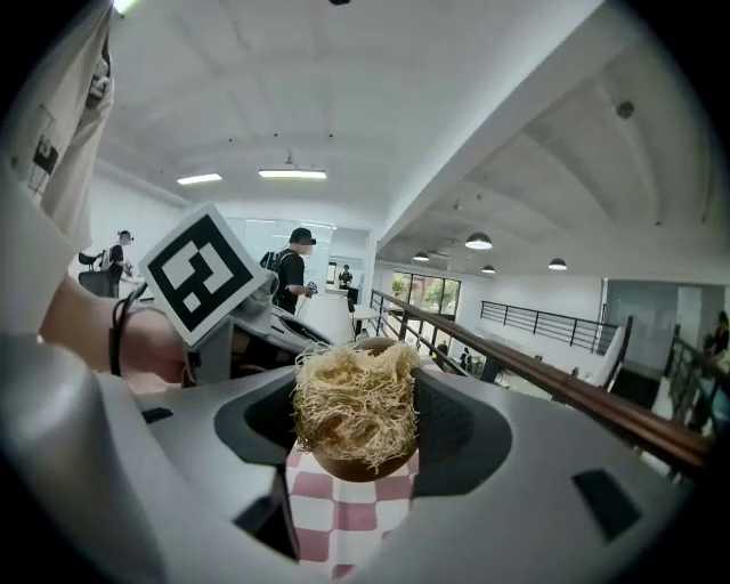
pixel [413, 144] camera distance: 1.85 m.
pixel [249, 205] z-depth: 3.60 m.
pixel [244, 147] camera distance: 2.51 m.
